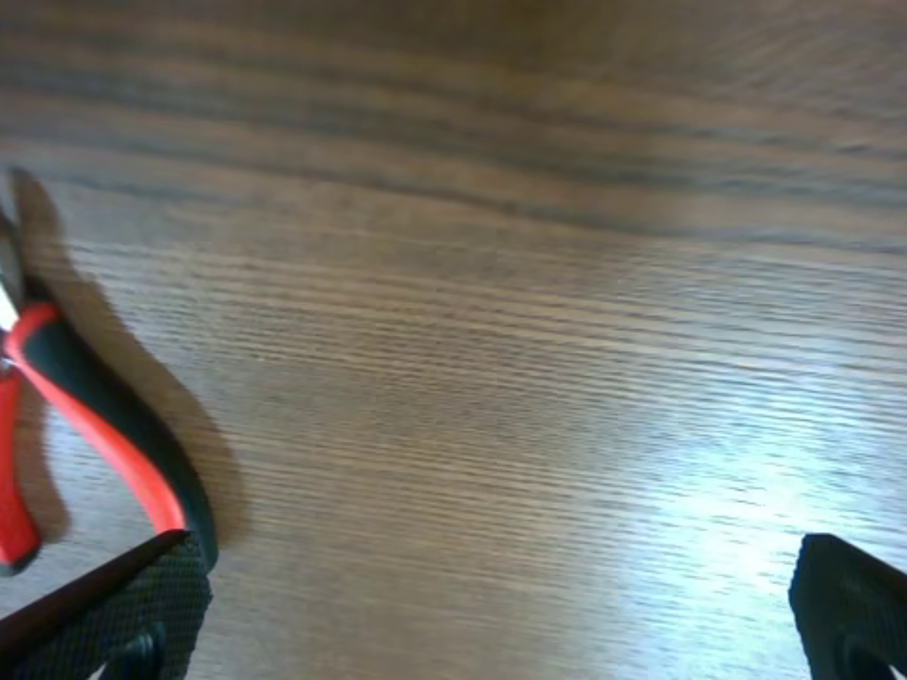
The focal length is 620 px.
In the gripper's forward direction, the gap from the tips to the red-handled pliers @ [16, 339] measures 5.5 centimetres.
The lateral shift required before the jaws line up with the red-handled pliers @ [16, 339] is 11.1 centimetres left.
